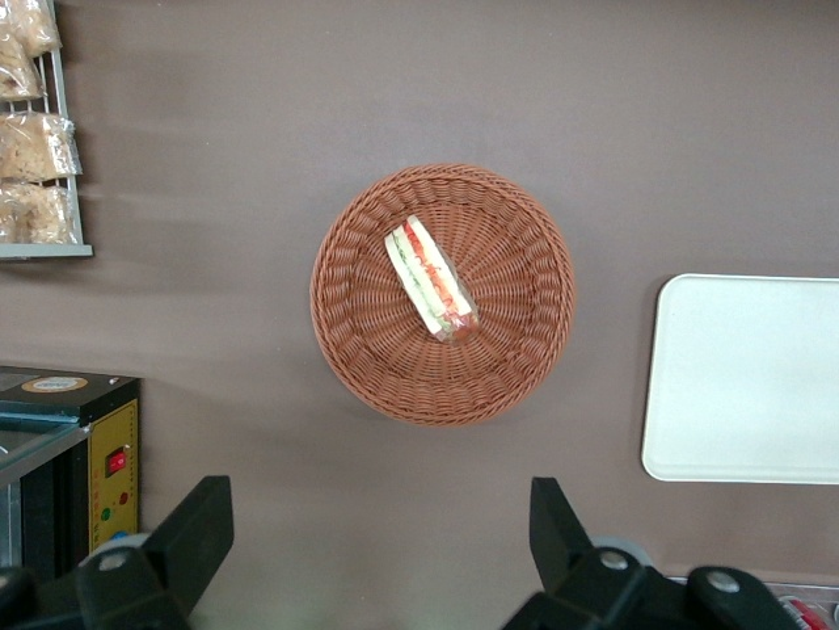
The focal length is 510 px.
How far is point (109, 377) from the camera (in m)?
0.614
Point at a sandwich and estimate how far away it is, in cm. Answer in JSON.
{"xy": [429, 278], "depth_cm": 51.7}
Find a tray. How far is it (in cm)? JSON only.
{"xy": [747, 381], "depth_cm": 63.9}
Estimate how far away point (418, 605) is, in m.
0.682
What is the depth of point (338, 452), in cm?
64.9
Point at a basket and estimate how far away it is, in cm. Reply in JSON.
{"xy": [525, 355], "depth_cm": 59.8}
